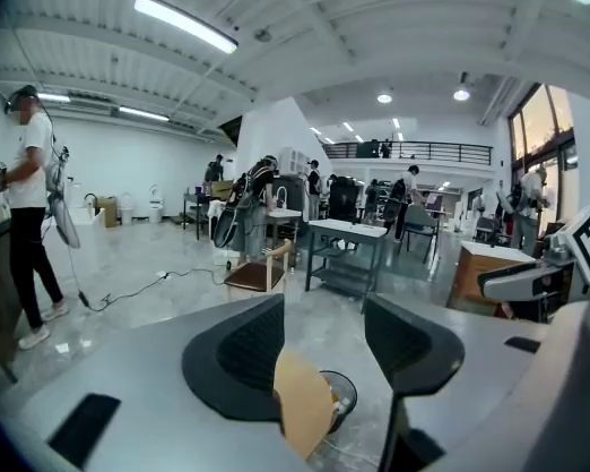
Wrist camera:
point (302, 252) distance from lens: 2.42 meters
estimated depth of point (301, 309): 1.56 meters
point (179, 255)–point (176, 188) distance: 3.20 meters
point (261, 208) depth from viewpoint: 1.94 meters
straight-line distance point (261, 208) to point (301, 309): 1.15 meters
